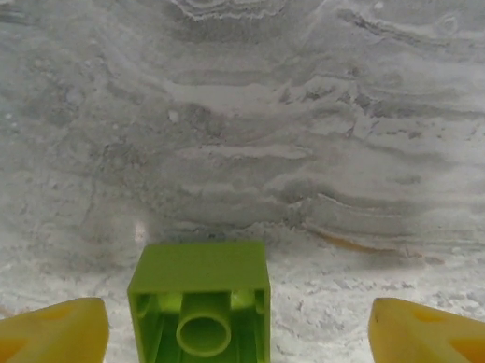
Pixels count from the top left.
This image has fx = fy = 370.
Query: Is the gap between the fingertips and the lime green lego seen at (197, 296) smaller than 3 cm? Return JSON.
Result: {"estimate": true}
